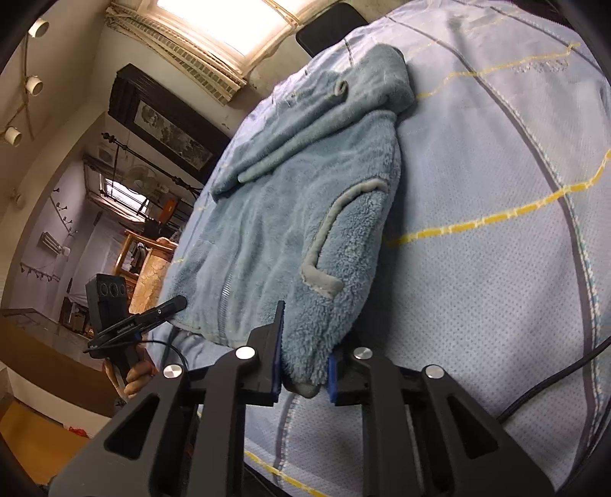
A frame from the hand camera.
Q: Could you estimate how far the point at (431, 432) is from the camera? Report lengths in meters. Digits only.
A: 0.046
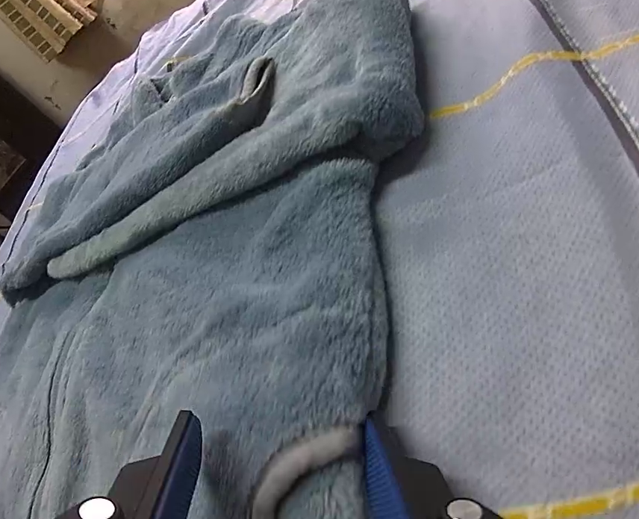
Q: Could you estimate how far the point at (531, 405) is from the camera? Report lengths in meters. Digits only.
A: 0.105
